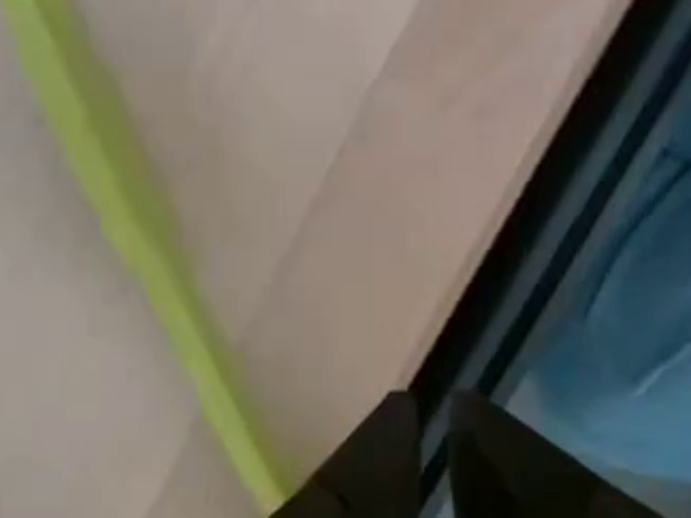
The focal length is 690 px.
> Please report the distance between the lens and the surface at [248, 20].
About 6.7 in.
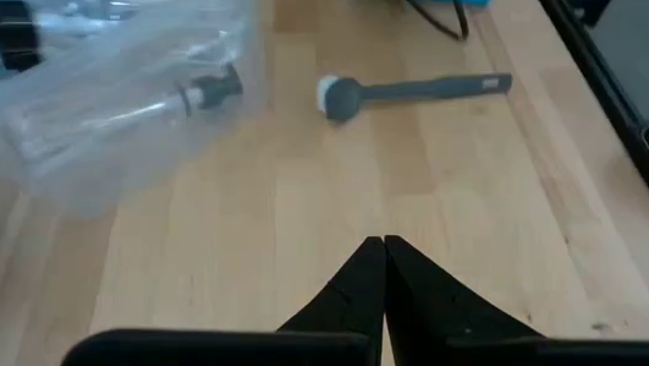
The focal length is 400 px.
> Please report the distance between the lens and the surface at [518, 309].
About 11.6 in.
